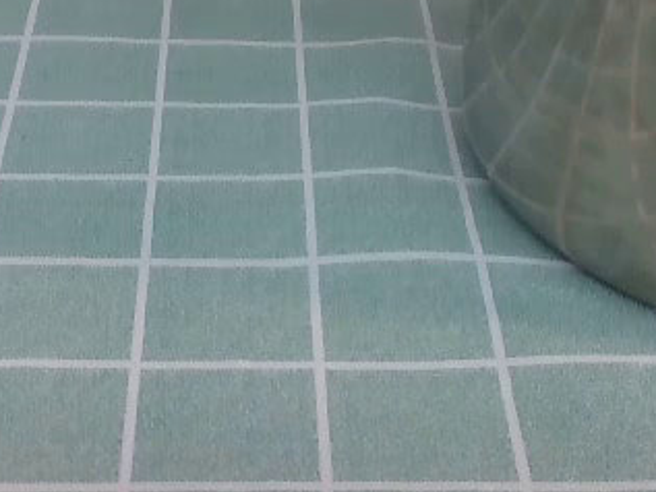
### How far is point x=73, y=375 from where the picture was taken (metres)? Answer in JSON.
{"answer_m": 0.336}

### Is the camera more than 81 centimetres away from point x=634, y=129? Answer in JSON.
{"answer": false}

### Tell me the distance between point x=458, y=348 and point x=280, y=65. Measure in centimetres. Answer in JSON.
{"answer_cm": 15.2}

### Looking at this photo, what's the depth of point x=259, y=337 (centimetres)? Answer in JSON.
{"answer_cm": 35.0}

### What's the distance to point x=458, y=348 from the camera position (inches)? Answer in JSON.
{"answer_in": 13.8}

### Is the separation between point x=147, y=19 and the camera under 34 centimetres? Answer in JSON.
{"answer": false}

